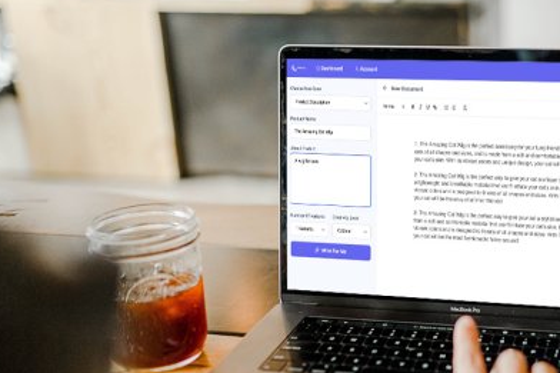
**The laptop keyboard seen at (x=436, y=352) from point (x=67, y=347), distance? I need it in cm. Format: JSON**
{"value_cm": 28.0}

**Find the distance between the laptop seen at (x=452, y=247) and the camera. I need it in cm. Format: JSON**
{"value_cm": 103.0}

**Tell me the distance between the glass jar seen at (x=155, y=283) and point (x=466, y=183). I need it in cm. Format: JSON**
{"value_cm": 25.3}

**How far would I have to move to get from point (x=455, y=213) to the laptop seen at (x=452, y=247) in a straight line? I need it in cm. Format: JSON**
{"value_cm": 2.8}

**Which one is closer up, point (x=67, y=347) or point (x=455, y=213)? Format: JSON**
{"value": "point (x=67, y=347)"}

